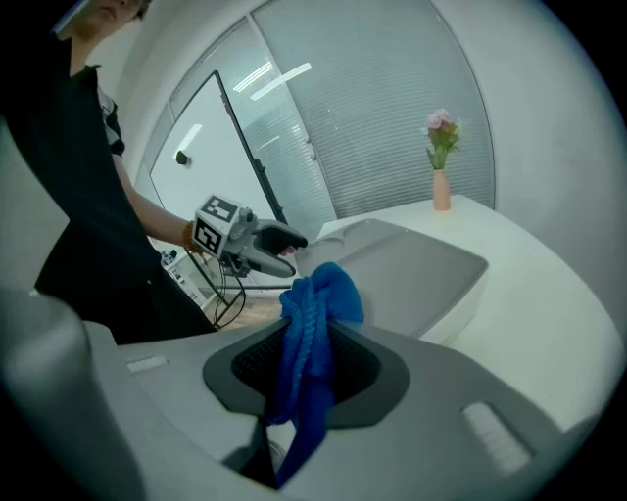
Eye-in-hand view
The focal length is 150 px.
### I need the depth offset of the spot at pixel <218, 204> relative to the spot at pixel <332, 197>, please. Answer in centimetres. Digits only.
-67.8

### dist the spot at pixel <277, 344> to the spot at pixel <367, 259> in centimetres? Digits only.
16.1

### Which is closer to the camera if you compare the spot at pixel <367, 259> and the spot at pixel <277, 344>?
spot at pixel <277, 344>

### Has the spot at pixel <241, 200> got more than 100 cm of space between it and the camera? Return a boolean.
False

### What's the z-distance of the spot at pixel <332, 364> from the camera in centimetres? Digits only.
7.8

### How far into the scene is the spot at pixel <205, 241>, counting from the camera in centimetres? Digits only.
21.7

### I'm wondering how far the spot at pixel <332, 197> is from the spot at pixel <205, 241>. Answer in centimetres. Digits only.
80.9

